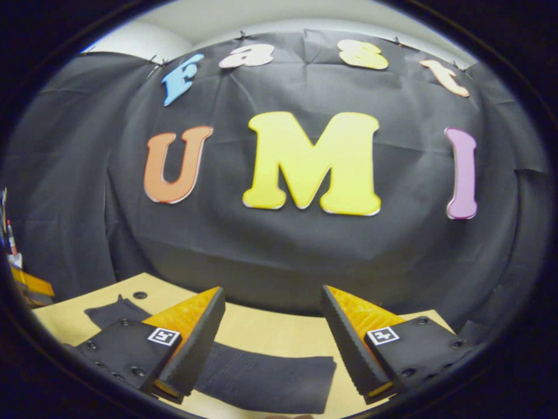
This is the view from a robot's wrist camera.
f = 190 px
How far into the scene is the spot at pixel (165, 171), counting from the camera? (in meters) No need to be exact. 0.59 meters.
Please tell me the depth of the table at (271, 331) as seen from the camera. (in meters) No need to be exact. 0.38 meters.
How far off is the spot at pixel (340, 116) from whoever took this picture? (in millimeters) 484 millimeters.
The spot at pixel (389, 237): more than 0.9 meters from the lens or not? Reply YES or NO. NO.
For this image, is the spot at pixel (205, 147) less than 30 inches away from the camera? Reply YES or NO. YES.
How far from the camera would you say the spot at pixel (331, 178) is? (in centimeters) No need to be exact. 49 centimeters.
